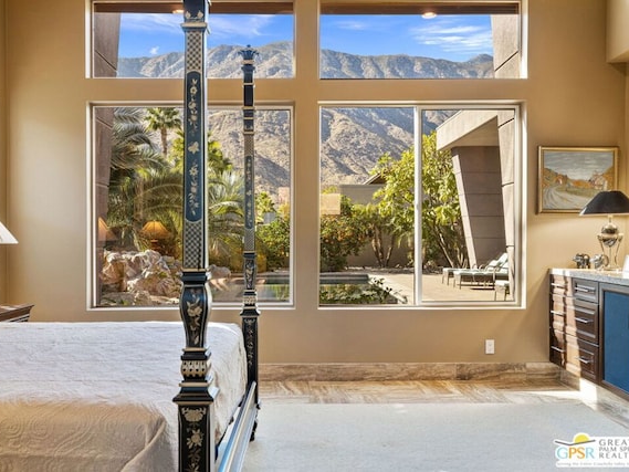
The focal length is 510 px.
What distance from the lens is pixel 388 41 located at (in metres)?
4.76

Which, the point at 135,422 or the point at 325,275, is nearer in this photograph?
the point at 135,422

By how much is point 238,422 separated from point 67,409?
3.49 ft

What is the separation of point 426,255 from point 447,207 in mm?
500

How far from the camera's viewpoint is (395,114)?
476cm

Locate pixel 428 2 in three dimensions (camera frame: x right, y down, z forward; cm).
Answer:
(106, -217, 472)

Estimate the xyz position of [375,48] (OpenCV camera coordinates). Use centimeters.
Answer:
(57, -176, 475)

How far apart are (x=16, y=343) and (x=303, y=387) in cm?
246

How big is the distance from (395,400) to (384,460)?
1098mm

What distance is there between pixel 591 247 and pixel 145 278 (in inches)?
161

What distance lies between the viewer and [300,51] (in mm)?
4557

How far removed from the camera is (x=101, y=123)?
4631 mm

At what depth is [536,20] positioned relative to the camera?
4.63 meters

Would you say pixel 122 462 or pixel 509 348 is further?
pixel 509 348

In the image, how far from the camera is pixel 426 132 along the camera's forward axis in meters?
4.78

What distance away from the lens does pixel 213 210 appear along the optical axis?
15.4ft

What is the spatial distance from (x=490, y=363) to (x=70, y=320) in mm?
3825

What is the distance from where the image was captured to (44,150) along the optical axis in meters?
4.49

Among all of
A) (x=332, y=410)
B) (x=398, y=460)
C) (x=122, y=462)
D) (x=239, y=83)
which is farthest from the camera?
(x=239, y=83)

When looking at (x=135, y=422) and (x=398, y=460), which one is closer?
(x=135, y=422)

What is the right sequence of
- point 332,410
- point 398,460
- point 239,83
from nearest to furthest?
point 398,460
point 332,410
point 239,83

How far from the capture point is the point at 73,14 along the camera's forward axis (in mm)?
4470

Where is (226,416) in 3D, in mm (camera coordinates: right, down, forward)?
(-386, 785, 2194)
